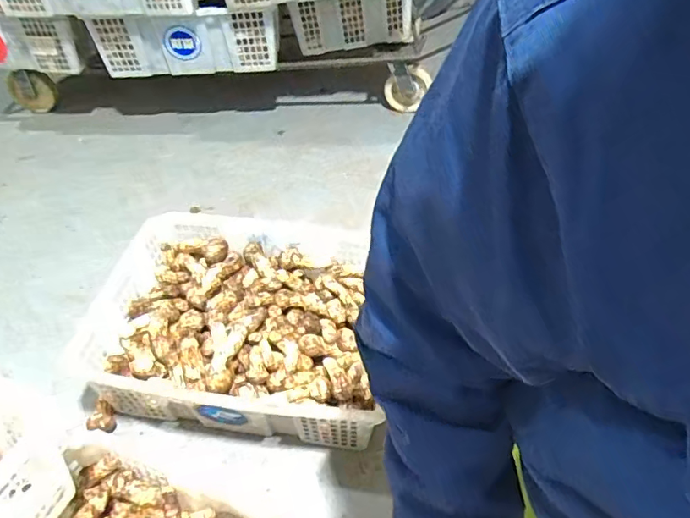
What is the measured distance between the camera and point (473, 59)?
0.700 feet

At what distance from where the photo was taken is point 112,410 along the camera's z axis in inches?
32.44

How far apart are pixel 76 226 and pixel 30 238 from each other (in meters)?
0.09

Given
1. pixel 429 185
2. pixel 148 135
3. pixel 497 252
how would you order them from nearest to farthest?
pixel 497 252, pixel 429 185, pixel 148 135

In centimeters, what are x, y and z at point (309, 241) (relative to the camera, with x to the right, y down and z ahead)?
(-6.5, -3.2, 92.9)

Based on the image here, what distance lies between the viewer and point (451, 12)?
71.20 inches

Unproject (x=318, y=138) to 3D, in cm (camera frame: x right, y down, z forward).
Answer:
(-7.1, -32.2, 136.2)

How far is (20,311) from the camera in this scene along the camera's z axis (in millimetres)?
985

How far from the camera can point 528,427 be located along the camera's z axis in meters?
0.36

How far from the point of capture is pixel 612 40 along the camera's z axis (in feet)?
0.51

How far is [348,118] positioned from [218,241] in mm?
667

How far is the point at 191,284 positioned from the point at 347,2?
79.6 cm

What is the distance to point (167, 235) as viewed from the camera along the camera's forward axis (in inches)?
36.74

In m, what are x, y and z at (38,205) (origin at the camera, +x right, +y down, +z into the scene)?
(-0.727, -0.127, 1.210)

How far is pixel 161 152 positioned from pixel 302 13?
1.675ft

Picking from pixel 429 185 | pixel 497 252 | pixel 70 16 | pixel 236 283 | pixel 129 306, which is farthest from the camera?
pixel 70 16

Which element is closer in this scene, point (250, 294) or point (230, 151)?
point (250, 294)

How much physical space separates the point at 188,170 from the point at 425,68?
67.8cm

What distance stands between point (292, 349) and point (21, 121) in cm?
125.5

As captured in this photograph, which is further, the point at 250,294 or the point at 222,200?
the point at 222,200

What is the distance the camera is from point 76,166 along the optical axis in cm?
133.2

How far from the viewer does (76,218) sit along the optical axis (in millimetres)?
1178

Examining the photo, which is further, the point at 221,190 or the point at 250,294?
the point at 221,190
